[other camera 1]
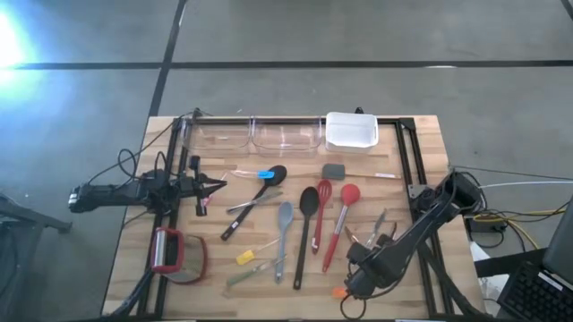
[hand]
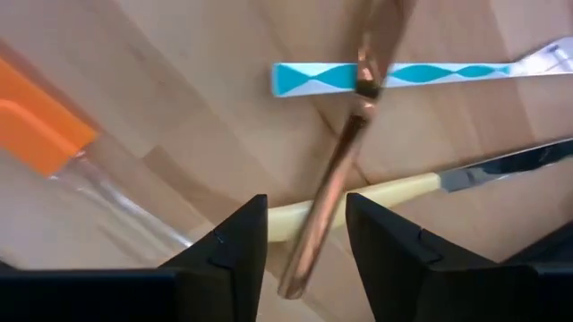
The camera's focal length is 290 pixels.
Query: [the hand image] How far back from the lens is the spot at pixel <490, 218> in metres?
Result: Estimated at 0.188 meters.
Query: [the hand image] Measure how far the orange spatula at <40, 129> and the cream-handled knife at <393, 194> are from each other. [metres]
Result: Around 0.172 meters, point to point.
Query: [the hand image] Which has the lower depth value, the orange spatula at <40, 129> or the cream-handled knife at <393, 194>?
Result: It's the orange spatula.
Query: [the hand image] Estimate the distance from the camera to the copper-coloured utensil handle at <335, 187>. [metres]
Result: Its depth is about 0.151 meters.
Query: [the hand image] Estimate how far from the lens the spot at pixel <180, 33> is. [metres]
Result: 0.120 meters from the camera.
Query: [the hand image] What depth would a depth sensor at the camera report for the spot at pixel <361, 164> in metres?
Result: About 0.158 meters.
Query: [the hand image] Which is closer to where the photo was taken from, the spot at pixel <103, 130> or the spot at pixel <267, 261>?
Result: I'd say the spot at pixel <103, 130>.
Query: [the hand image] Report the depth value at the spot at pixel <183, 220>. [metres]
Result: It's about 0.157 meters away.
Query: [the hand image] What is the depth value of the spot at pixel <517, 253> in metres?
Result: Close to 0.205 meters.
